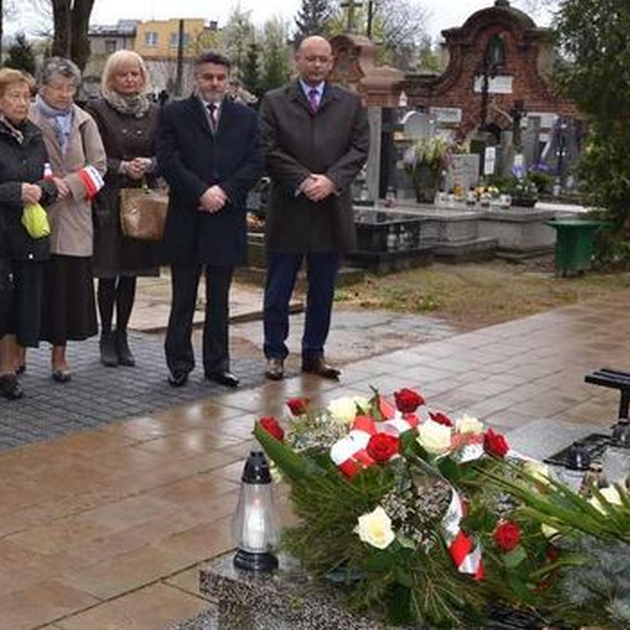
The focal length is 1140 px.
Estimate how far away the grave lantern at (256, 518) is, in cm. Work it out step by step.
Opposite edges: (256, 448), (255, 574)
Real span ≈ 28.8 cm
Span in the image = √((256 - 255)² + (574 - 448)²) = 126 px
Depth = focal length × real span / span in the image = 1140 × 28.8 / 126 = 260.6 cm
